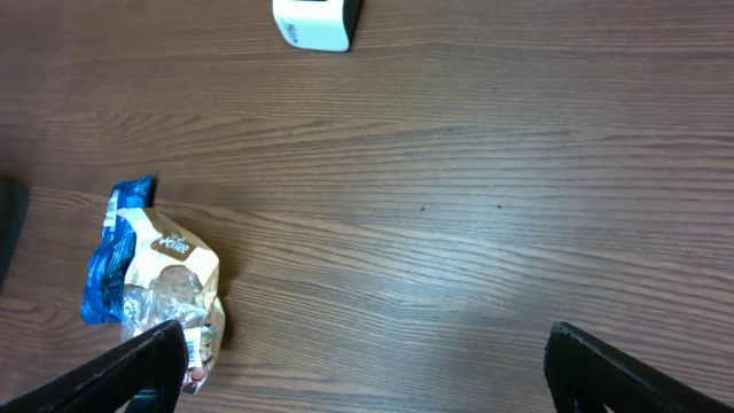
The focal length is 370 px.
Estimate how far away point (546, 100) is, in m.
0.39
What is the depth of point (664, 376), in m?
0.07
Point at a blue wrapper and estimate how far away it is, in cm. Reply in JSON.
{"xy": [131, 195], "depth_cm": 47.2}
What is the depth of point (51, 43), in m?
0.61
